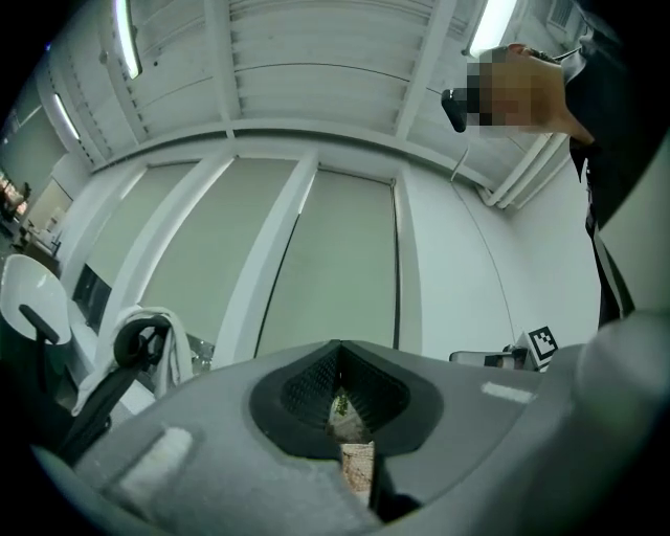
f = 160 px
1. How far is the spot at pixel <197, 211> from where the picture was taken? No need to be exact.
Relative to the camera, the spot at pixel <197, 211> sits at a depth of 91 centimetres.
2. What distance is the spot at pixel <244, 183> from the camera at? No need to be exact.
The camera is separated from the spot at pixel <244, 183> by 108 centimetres.
3. Which object lies further away from the lens, the spot at pixel <278, 213> or the spot at pixel <367, 169>?
Seen from the camera, of the spot at pixel <278, 213> and the spot at pixel <367, 169> the further one is the spot at pixel <367, 169>.
4. So how far away from us is the spot at pixel <367, 150> in this picture? No need to be exact.
The spot at pixel <367, 150> has a depth from the camera of 126 centimetres.
5. Say which is nearer to the lens: the spot at pixel <277, 135> or the spot at pixel <197, 324>.
Between the spot at pixel <197, 324> and the spot at pixel <277, 135>, the nearer to the camera turns out to be the spot at pixel <197, 324>.
6. Estimate how far the spot at pixel <244, 183> lies from the spot at pixel <277, 135> in the physical scene. No need to be exact.
The straight-line distance between the spot at pixel <277, 135> and the spot at pixel <244, 183> is 65 centimetres.
